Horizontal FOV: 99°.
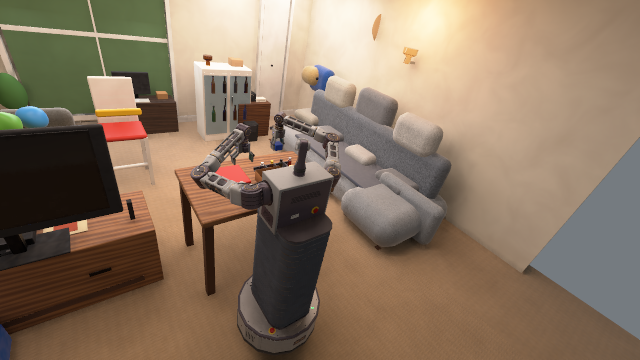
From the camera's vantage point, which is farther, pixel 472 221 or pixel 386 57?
pixel 386 57

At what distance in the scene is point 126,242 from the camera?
1883 mm

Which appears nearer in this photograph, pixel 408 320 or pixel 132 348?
pixel 132 348

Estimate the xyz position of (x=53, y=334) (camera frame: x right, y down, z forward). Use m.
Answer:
(-1.722, 0.998, 1.794)

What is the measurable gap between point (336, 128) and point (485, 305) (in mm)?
2923

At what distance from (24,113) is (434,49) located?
431.4 centimetres

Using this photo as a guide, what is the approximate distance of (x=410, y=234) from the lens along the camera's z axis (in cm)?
297.8

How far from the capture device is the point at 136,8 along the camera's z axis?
3.581 metres

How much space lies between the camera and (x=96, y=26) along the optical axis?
3.451 m

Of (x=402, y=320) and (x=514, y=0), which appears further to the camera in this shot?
(x=514, y=0)

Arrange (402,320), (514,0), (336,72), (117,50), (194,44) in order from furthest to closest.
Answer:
(336,72), (194,44), (117,50), (514,0), (402,320)

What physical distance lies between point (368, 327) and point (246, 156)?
2.852 meters

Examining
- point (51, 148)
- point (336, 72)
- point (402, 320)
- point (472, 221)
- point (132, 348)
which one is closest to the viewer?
point (51, 148)

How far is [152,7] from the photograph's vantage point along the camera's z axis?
3.668m

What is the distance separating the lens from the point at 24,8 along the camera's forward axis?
3.043 metres

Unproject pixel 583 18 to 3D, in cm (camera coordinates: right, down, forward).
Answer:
(221.6, -135.8, 233.5)

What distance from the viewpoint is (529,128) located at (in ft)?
9.122

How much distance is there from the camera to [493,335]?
2378 mm

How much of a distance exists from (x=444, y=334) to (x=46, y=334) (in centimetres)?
285.3

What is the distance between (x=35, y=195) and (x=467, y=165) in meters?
3.797

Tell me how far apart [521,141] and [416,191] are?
1149mm

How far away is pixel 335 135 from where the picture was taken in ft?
6.288

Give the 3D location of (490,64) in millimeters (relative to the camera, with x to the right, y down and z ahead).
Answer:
(1806, -1223, 2941)
